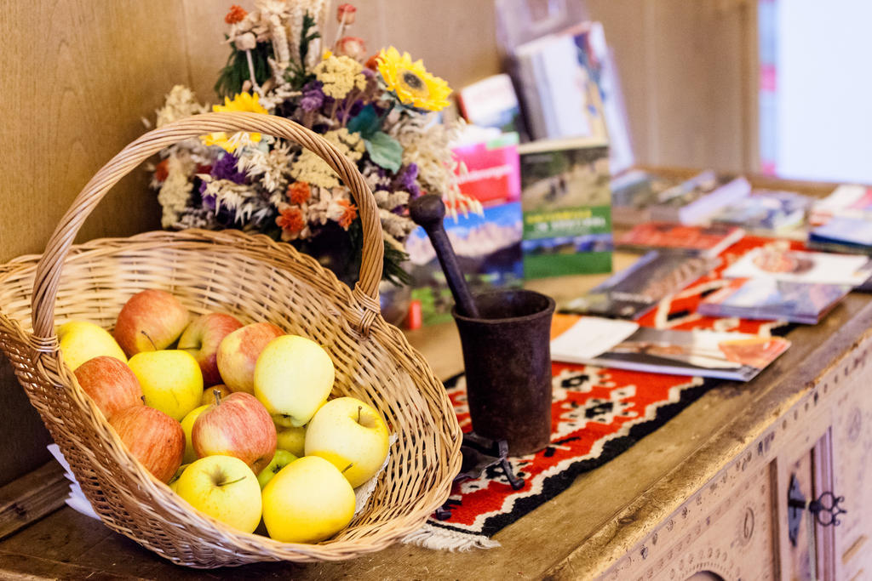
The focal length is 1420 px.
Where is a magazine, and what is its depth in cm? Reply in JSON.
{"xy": [666, 349], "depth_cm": 169.5}
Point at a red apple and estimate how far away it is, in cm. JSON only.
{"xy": [237, 431], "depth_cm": 125.6}
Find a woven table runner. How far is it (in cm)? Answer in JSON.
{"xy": [586, 422], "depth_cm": 153.9}
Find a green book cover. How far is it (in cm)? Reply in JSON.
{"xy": [566, 208], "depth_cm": 195.9}
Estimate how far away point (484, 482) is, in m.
1.425
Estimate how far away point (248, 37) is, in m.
1.532
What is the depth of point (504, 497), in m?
1.392
